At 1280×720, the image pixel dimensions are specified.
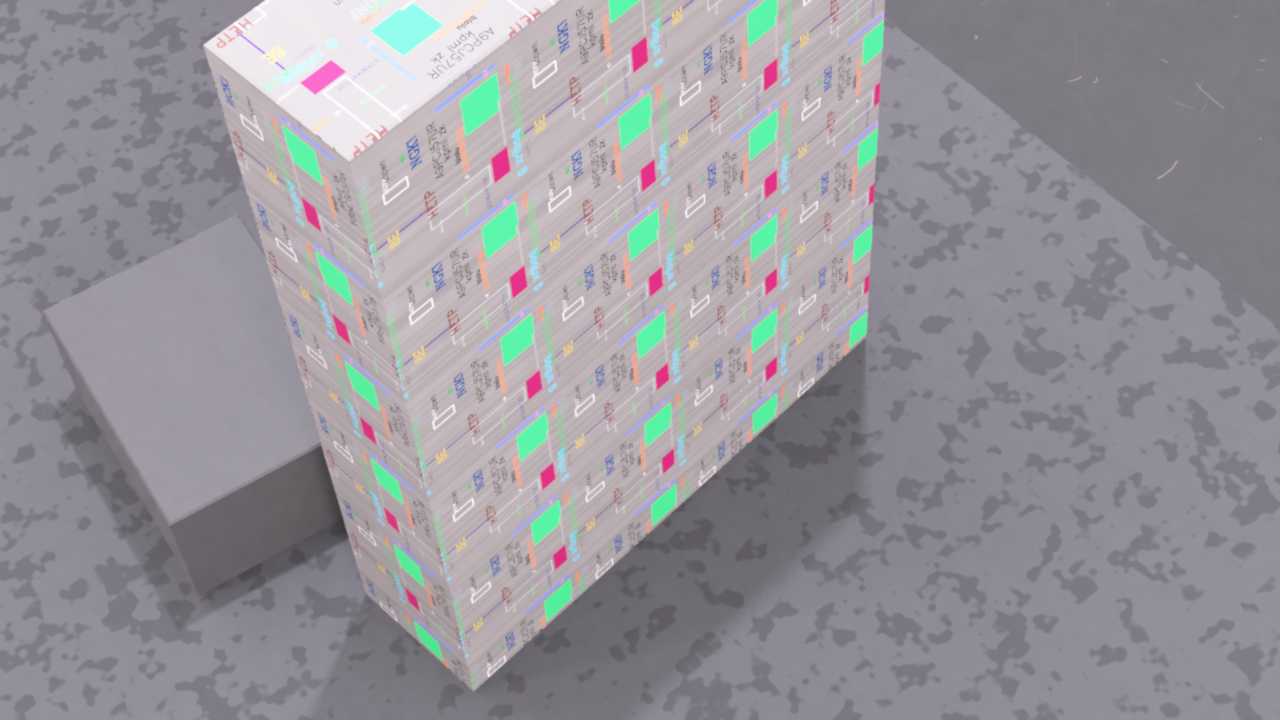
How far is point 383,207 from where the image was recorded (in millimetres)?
593

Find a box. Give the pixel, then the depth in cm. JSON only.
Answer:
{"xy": [202, 401], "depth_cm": 81.9}

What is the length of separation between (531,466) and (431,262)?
130 millimetres

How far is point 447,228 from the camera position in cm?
62.1

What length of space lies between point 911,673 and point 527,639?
0.434 feet

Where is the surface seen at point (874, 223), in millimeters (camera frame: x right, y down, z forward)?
(91, -53, 913)

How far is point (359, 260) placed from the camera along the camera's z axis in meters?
0.611

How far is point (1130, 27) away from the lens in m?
1.820

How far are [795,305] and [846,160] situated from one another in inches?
2.45

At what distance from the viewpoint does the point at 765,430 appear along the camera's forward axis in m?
0.861

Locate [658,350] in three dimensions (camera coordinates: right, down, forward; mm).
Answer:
(6, -3, 758)

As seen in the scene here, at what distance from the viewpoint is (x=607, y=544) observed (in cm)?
81.7

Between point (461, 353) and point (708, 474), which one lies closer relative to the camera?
point (461, 353)

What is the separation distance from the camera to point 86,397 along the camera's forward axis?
856mm

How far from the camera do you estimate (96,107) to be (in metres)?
0.965

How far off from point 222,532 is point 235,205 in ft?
0.562

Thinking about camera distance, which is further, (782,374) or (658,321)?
(782,374)

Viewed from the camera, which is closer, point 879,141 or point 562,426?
point 562,426
